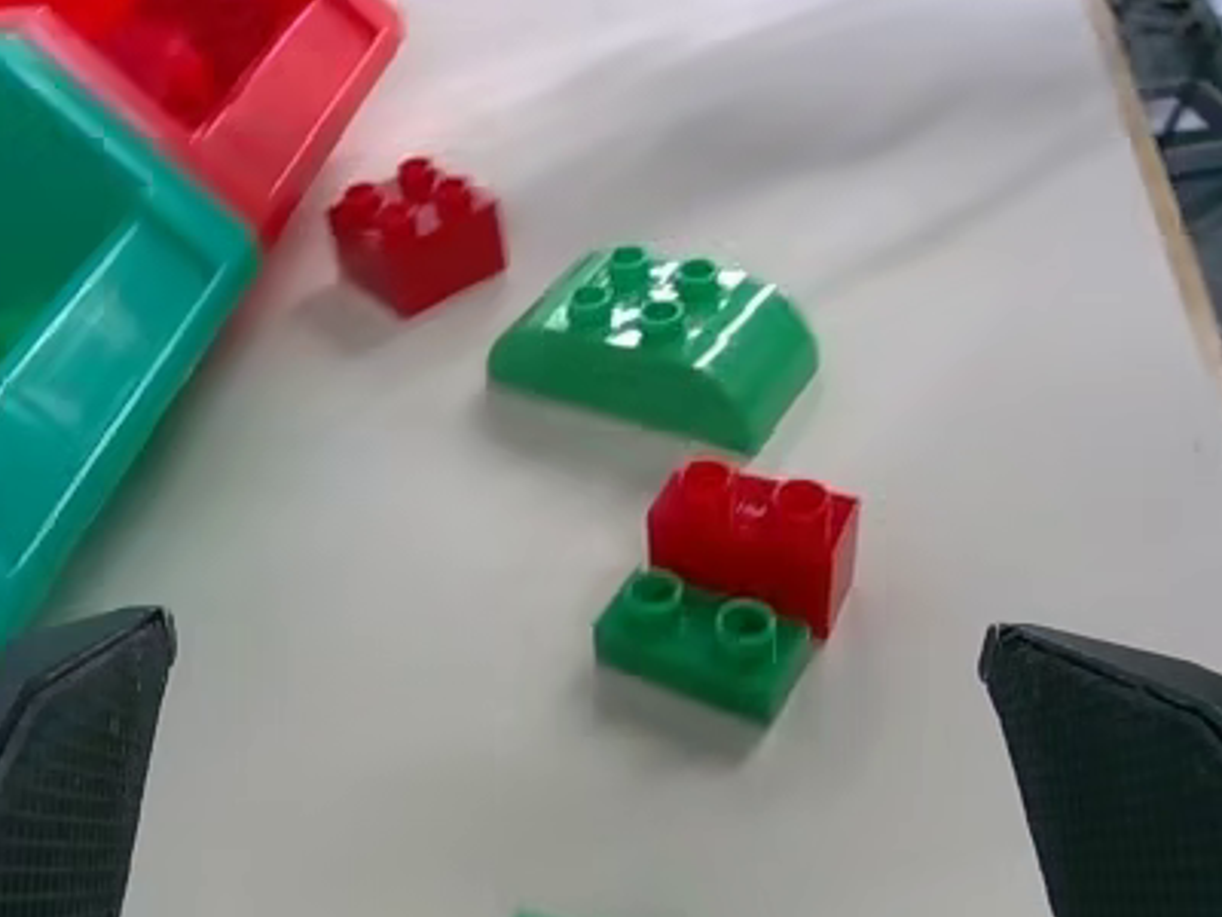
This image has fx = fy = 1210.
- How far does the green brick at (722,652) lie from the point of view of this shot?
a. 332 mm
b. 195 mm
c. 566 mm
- b
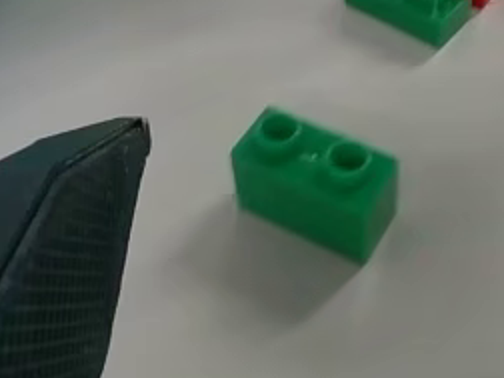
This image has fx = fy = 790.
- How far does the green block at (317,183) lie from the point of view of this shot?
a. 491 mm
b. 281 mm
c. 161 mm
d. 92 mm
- c
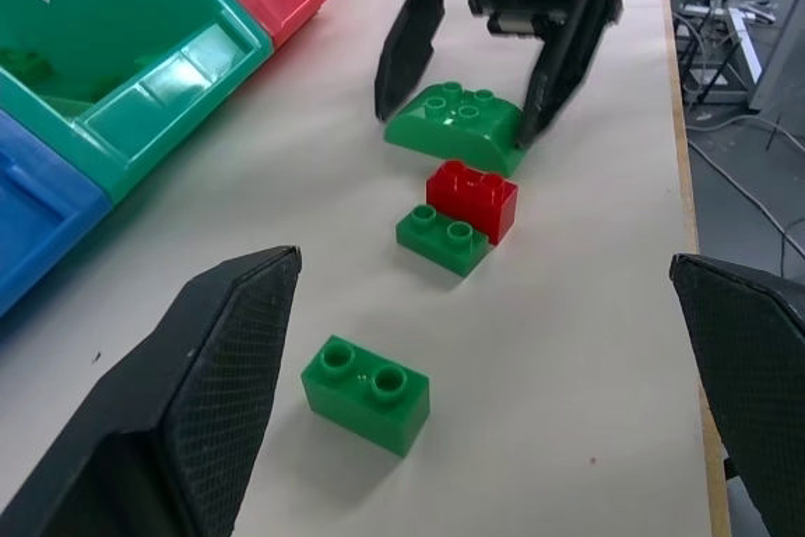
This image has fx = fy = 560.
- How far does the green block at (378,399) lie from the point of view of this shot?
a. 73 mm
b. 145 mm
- b
